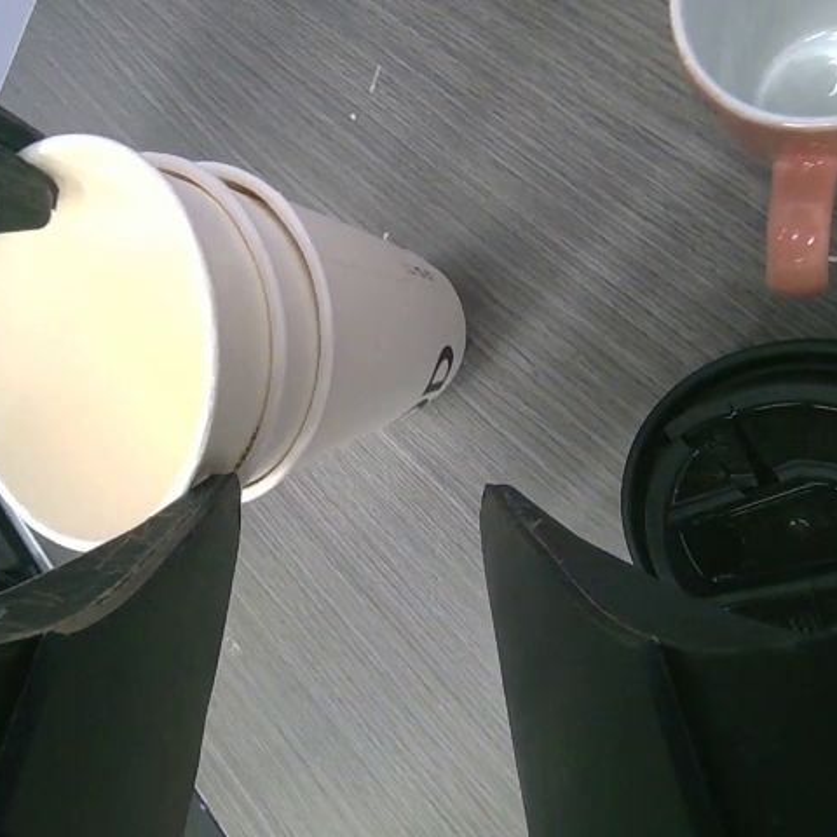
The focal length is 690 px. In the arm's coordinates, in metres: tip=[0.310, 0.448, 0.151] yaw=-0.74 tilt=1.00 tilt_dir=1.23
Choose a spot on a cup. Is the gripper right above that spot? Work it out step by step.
Cup: pixel (815, 82)
Where the gripper would land: (537, 471)
Offset right in the image: about 0.090 m
Offset up in the image: about 0.123 m
Image right, in the arm's axes = (cos(yaw), sin(yaw)) = (cos(-0.74), sin(-0.74)) = (0.738, -0.674)
Image up, in the arm's axes = (-sin(yaw), cos(yaw)) = (0.674, 0.738)
Move = offset right * image right + offset up * image up = 0.090 * (0.738, -0.674) + 0.123 * (0.674, 0.738) = (0.149, 0.030) m
Target = tip + move = (0.310, 0.448) + (0.149, 0.030) = (0.459, 0.478) m
Distance to move = sqrt(0.149^2 + 0.030^2) = 0.152 m
Lined up (within 0.02 m)? 0.152 >= 0.02, so no
